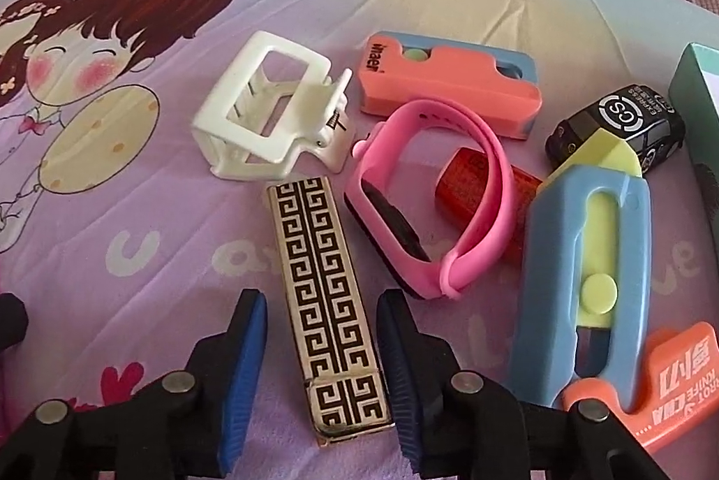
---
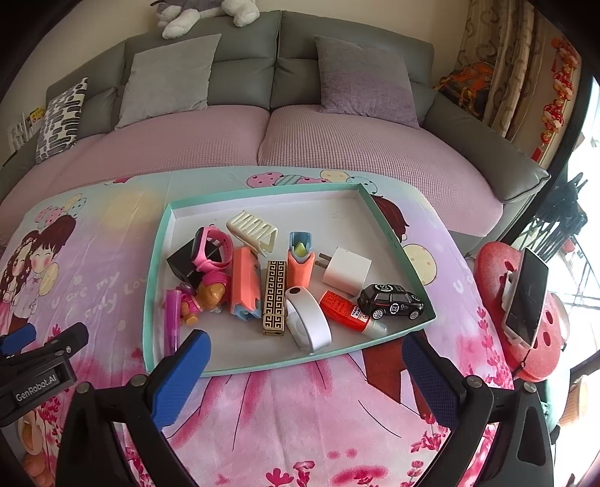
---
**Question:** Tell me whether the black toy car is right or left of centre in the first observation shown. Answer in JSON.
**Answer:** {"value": "right"}

